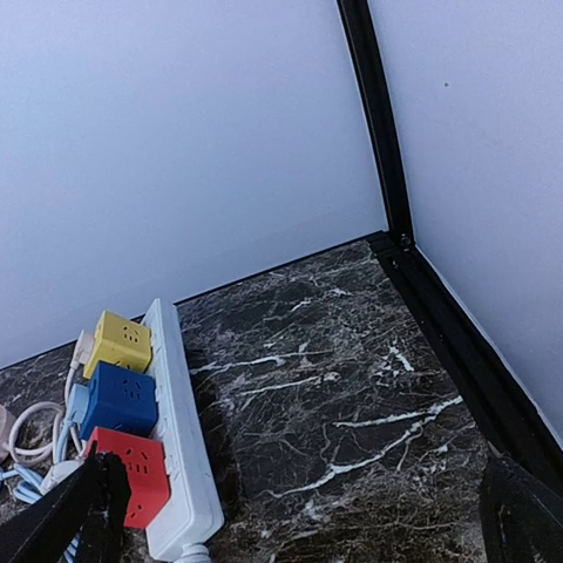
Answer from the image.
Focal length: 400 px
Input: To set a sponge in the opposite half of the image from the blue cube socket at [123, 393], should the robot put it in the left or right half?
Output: right
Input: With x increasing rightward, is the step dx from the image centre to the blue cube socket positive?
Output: no
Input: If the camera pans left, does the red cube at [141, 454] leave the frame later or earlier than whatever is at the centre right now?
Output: later
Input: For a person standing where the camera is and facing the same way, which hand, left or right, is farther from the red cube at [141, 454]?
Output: right
